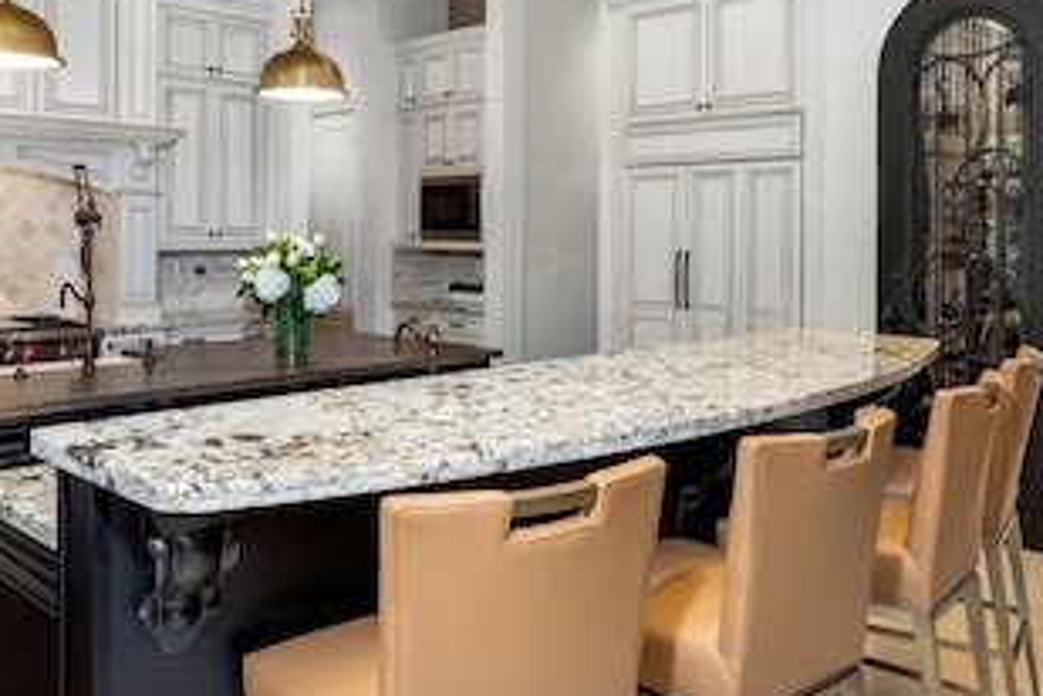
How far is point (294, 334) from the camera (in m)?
4.098
